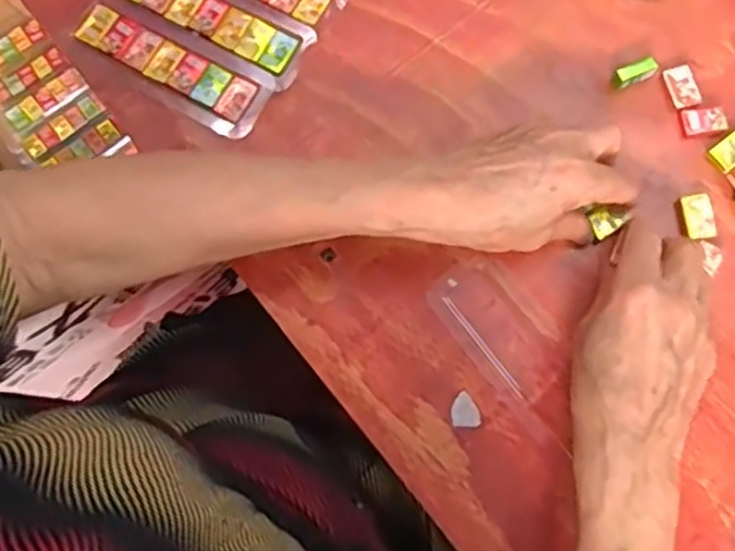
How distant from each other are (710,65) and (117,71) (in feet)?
1.22

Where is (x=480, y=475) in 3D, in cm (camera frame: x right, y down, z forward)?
(6.3, 10.5, 40.2)

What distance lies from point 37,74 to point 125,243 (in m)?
0.57

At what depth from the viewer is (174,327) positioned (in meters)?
0.55

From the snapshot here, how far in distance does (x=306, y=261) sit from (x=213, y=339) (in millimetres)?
155

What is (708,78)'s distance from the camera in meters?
0.41

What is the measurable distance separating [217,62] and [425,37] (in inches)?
5.16

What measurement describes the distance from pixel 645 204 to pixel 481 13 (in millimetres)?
158

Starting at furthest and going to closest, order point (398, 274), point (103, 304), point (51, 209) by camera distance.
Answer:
point (103, 304)
point (398, 274)
point (51, 209)

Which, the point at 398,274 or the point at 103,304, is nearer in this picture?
the point at 398,274

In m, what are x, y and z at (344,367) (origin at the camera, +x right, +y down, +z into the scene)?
(-0.011, 0.049, 0.415)

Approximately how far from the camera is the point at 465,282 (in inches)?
16.14

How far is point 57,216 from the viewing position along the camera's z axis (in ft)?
1.07

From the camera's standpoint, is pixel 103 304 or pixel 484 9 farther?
pixel 103 304

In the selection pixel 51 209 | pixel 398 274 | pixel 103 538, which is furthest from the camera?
pixel 398 274

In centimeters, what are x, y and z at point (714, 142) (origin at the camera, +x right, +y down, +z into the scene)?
(20.9, -8.0, 40.4)

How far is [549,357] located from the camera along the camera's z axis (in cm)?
40.7

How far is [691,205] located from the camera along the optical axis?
0.40 metres

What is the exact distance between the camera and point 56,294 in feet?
1.18

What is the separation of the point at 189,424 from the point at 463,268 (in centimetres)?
19.2

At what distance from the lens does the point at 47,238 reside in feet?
1.08

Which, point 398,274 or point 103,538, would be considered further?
point 398,274

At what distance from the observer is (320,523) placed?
42.6 cm
